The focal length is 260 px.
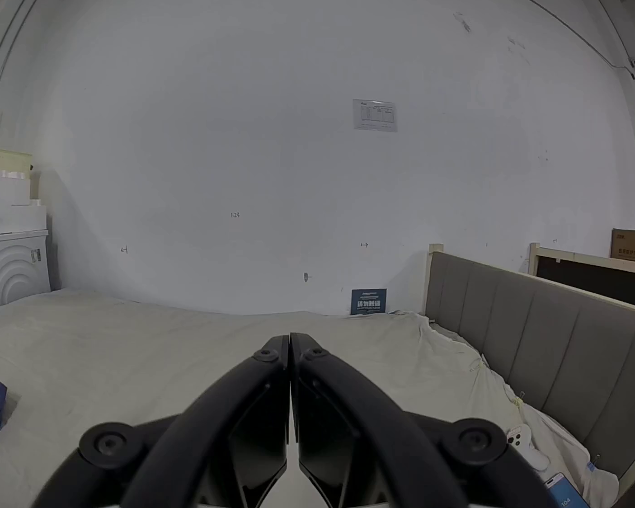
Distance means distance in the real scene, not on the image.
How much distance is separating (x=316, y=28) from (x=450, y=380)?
1.66m

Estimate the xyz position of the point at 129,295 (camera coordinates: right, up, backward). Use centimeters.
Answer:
(-102.5, -25.7, -115.5)

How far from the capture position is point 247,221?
115.4 cm

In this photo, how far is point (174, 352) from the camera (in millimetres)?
723

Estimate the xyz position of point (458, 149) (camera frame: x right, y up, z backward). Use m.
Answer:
(0.769, 0.534, -1.179)

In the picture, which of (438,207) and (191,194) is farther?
(438,207)

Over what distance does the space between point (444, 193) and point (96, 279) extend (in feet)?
6.55

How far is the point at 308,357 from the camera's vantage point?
3.41 inches

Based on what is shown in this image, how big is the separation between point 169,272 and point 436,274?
1275 millimetres

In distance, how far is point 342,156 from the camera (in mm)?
1144

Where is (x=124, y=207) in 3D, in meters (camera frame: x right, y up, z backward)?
(-1.026, 0.226, -1.091)

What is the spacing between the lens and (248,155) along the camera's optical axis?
1.11 m

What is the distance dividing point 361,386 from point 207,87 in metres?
1.42

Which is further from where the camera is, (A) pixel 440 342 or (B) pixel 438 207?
(B) pixel 438 207

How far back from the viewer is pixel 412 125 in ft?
3.76

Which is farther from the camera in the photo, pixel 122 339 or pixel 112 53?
pixel 112 53

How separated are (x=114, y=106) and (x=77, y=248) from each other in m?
0.89

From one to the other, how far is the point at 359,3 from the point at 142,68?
1355 millimetres

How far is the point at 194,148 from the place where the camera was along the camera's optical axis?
3.545 ft

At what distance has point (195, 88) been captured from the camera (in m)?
1.03

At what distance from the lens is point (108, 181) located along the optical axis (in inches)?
41.72
